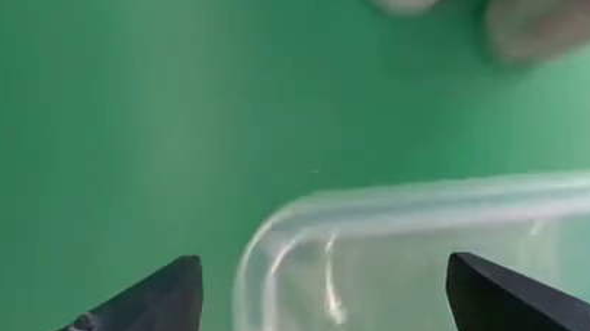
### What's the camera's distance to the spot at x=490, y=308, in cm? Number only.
8.7

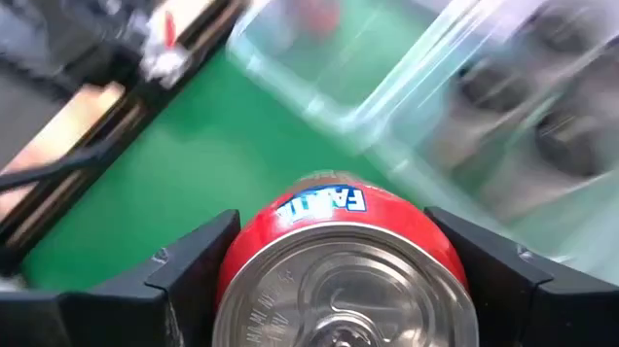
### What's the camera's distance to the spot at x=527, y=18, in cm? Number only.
26.8

